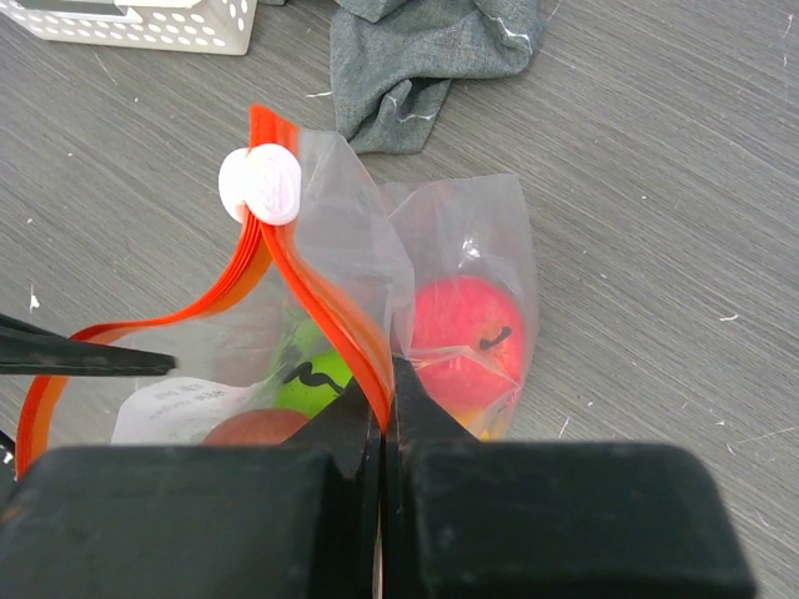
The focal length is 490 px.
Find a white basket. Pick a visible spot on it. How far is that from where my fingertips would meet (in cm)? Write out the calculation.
Where the fingertips would meet: at (385, 364), depth: about 14.9 cm
White basket: at (206, 25), depth: about 34.9 cm
Forward = object depth - fingertip depth = 34.9 - 14.9 = 20.0 cm
Right of the fingertips: about -13.2 cm
Down from the fingertips: about -21.9 cm
Total distance = sqrt(forward^2 + right^2 + down^2) = sqrt(20.0^2 + (-13.2)^2 + (-21.9)^2) = 32.5 cm
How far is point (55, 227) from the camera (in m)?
0.406
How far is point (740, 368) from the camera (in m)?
0.330
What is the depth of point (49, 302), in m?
0.401
